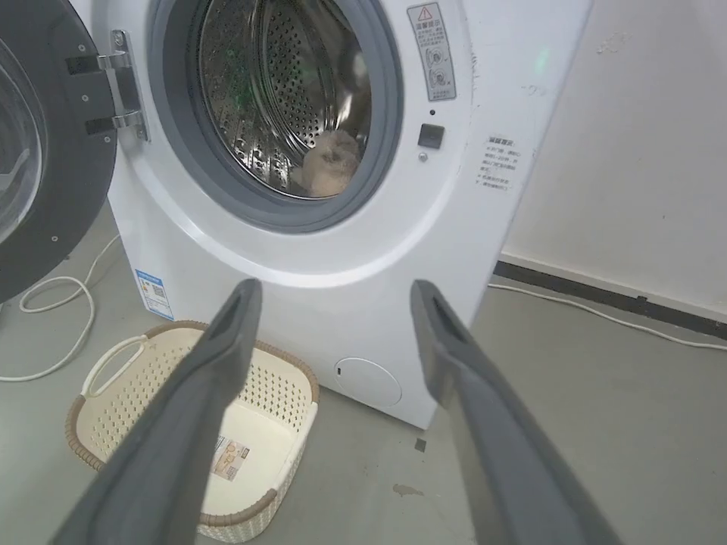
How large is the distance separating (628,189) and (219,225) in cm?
82.7

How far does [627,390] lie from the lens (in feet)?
2.524

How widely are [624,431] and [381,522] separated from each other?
477mm

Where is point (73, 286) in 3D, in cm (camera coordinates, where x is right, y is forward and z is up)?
(-70.5, 82.8, -3.4)

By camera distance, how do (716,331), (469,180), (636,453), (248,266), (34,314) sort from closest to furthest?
1. (469,180)
2. (248,266)
3. (636,453)
4. (34,314)
5. (716,331)

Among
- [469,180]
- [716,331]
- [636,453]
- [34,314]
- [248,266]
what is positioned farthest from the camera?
[716,331]

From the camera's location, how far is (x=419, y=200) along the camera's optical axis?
419 mm

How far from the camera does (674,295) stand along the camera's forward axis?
2.955 feet

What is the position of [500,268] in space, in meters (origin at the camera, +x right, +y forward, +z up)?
(0.354, 1.005, 0.011)

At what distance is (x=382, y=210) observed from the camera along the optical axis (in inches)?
17.46

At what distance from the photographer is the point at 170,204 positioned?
1.836 ft

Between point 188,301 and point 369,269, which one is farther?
point 188,301

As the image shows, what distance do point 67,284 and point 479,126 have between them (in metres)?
0.975

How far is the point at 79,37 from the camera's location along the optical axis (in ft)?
1.289

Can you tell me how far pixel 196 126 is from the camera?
51.8 centimetres

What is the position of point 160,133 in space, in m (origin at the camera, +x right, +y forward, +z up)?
(-0.292, 0.501, 0.200)

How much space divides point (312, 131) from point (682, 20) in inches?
27.36

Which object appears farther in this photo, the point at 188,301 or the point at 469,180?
the point at 188,301

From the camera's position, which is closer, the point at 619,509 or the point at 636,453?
the point at 619,509

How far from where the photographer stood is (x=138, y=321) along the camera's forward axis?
30.05 inches

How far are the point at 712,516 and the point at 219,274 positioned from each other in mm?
867

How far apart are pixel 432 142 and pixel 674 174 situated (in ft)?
2.229

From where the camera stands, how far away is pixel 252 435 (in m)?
0.593
